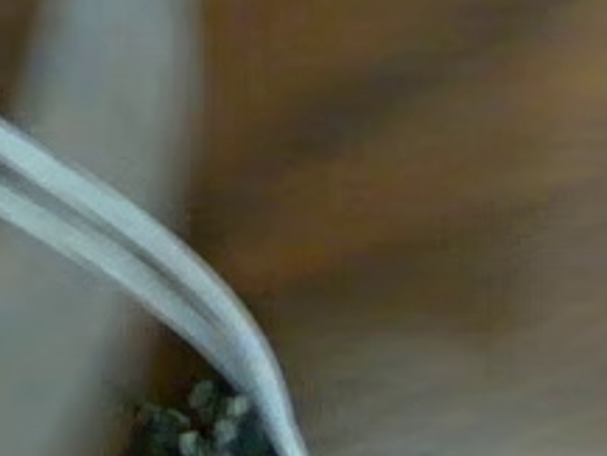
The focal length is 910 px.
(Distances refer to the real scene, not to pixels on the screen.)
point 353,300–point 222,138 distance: 2 cm.
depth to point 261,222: 9 cm.
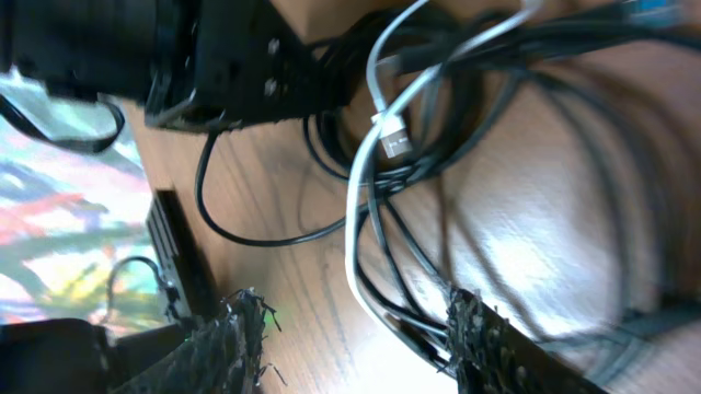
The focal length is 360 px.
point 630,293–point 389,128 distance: 13 cm.
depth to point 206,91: 15 cm.
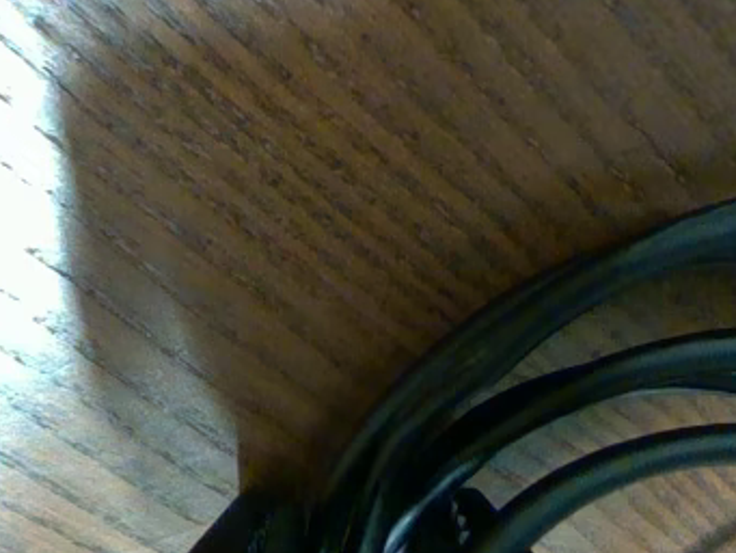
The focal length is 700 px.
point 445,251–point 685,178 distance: 3 cm.
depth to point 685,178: 8 cm.
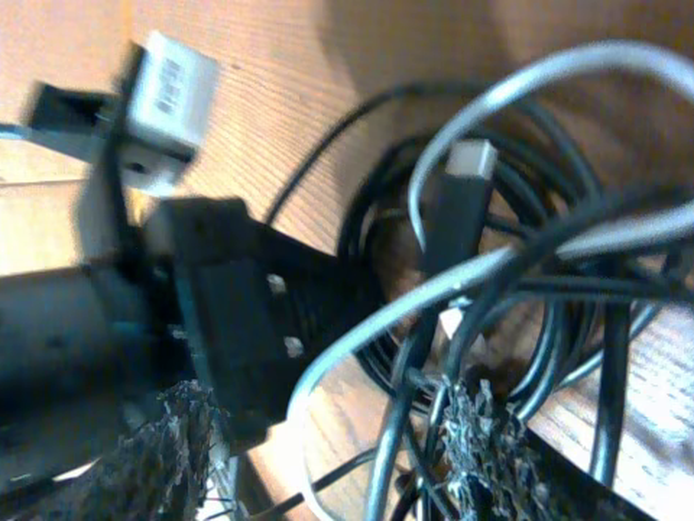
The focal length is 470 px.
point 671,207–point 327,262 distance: 10 cm.
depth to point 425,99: 16 cm.
